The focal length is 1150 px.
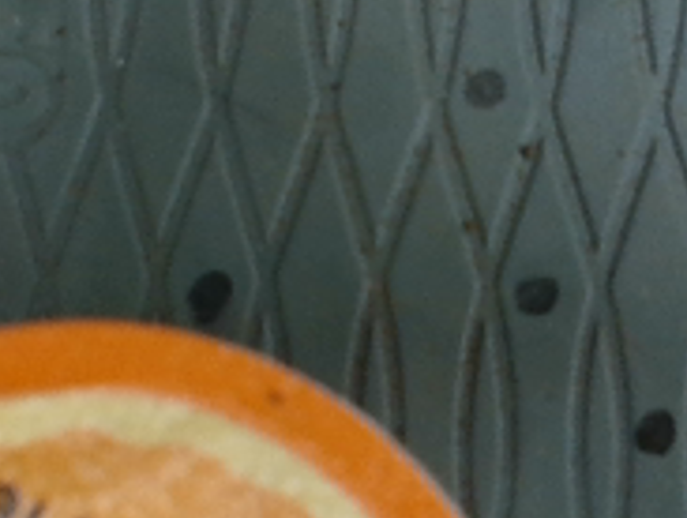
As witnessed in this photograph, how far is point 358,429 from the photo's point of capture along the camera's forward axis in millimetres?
59

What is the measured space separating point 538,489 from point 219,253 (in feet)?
0.114

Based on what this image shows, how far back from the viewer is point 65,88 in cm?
10.5

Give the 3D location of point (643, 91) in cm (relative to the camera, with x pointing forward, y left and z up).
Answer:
(10.2, -2.7, 1.5)

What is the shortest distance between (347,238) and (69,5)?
3.3cm

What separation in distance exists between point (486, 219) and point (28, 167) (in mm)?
41

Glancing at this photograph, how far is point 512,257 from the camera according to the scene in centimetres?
10.2

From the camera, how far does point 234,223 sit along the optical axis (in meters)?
0.103

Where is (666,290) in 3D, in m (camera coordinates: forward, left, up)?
(0.101, -0.028, -0.003)

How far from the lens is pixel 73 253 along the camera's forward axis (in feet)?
0.340

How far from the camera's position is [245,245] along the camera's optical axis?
0.338 feet

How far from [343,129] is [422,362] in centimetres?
2.2

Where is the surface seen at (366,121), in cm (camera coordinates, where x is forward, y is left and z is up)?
(10.3, -0.2, 1.2)

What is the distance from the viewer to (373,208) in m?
0.103

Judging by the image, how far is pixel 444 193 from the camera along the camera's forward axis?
102 millimetres

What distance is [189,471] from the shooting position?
6.0 centimetres

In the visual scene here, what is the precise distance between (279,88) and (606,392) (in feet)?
0.130

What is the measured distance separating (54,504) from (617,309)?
0.057m
